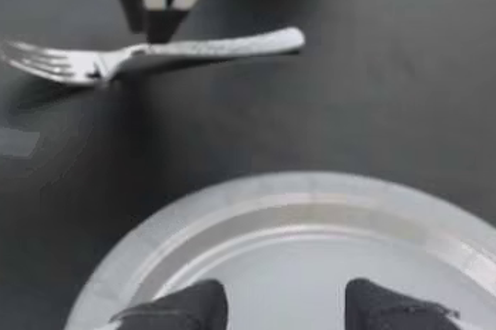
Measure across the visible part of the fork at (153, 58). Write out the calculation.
Physical size ≈ 16.1 cm
Edges: (8, 63), (282, 54)
Apparent size = sqrt((282 - 8)^2 + (63 - 54)^2) = 274 px
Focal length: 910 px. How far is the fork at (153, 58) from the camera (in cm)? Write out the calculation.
Depth = focal length * physical size / apparent size = 910 * 16.1 / 274 = 53.5 cm
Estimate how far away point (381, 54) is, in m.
0.576
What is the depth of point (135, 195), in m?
0.458
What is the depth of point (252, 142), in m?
0.500
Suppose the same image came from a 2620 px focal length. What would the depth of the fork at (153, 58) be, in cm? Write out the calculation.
Depth = focal length * physical size / apparent size = 2620 * 16.1 / 274 = 153.9 cm
